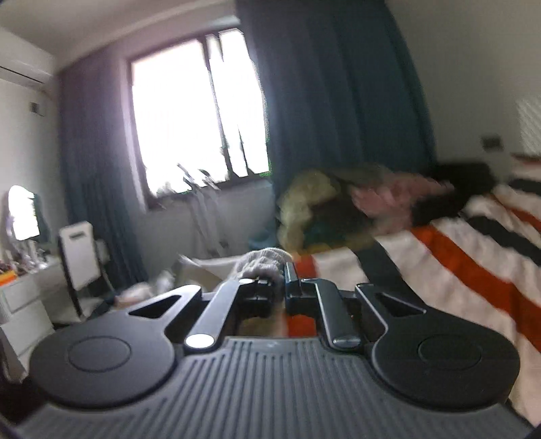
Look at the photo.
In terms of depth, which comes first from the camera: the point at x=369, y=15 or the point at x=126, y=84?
The point at x=369, y=15.
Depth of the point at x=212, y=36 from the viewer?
1.85 meters.
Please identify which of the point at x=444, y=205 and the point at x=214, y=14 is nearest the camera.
The point at x=444, y=205.
